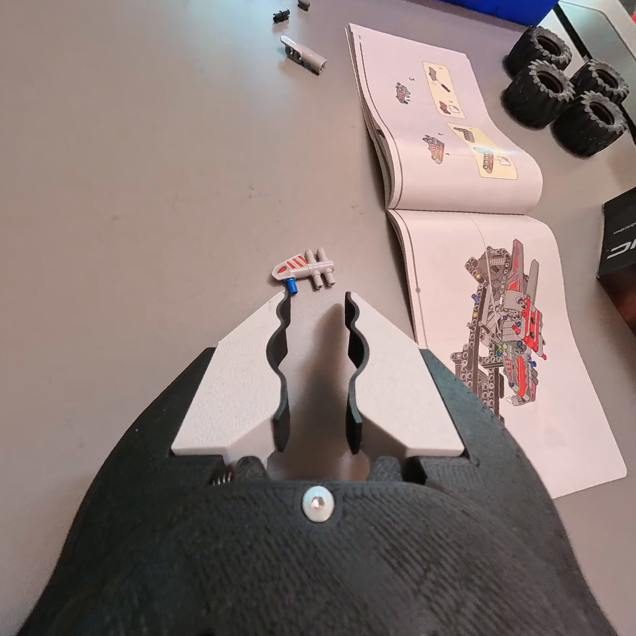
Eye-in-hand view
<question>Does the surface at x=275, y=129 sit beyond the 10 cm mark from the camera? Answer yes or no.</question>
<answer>Yes.</answer>
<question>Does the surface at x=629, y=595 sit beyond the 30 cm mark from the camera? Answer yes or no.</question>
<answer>No.</answer>
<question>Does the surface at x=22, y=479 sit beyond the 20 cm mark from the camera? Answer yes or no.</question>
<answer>No.</answer>
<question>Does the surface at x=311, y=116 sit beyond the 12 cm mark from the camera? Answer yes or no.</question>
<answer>Yes.</answer>
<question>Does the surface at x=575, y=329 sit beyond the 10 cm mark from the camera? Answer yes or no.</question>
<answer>Yes.</answer>
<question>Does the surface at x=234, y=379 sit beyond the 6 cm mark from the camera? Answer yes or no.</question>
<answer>Yes.</answer>
